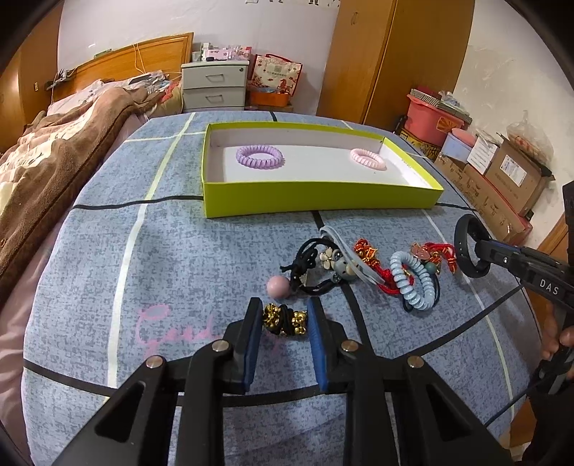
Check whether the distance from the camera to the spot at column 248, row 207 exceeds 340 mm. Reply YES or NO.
NO.

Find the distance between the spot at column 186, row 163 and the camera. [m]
Around 0.224 m.

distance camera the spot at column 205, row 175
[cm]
Around 16.8 cm.

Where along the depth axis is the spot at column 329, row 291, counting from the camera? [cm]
Around 14.5 cm.

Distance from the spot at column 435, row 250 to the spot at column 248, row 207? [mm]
Around 184 mm.

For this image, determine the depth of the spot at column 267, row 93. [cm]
Around 128.1 cm.

